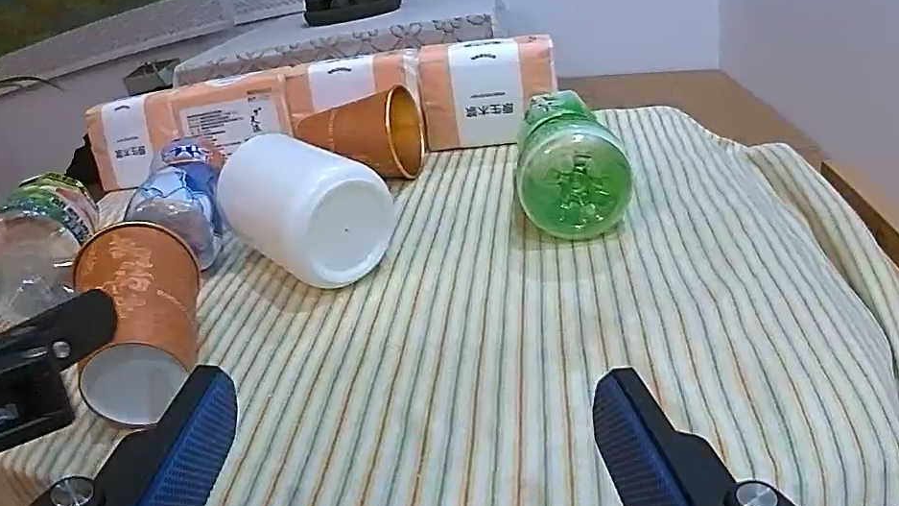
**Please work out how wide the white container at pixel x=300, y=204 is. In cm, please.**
Approximately 6.7 cm.

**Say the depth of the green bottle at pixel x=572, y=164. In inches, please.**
12.5 in from the camera.

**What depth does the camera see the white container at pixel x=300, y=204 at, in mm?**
Approximately 296 mm.

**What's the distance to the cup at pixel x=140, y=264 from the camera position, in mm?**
The cup at pixel x=140, y=264 sits about 260 mm away.

